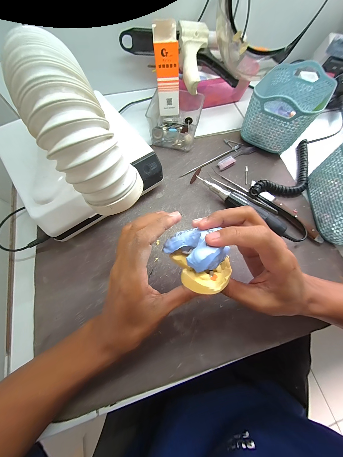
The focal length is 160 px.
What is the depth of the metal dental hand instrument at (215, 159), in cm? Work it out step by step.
Edge pixels: (181, 177), (241, 144)
Real span ≈ 14.2 cm
Span in the image = sqrt((241 - 181)^2 + (177 - 144)^2) = 68 px
Depth = focal length * real span / span in the image = 160 * 14.2 / 68 = 33.4 cm
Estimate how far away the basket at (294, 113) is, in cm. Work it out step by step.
Edge pixels: (320, 64), (248, 143)
Real span ≈ 21.5 cm
Span in the image = sqrt((320 - 248)^2 + (143 - 64)^2) = 107 px
Depth = focal length * real span / span in the image = 160 * 21.5 / 107 = 32.1 cm
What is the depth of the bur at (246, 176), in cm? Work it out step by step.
Edge pixels: (246, 165), (246, 184)
Real span ≈ 3.8 cm
Span in the image = 184 - 165 = 19 px
Depth = focal length * real span / span in the image = 160 * 3.8 / 19 = 32.0 cm
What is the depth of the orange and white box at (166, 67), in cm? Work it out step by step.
Edge pixels: (163, 19), (171, 116)
Real span ≈ 17.2 cm
Span in the image = sqrt((171 - 163)^2 + (116 - 19)^2) = 97 px
Depth = focal length * real span / span in the image = 160 * 17.2 / 97 = 28.4 cm
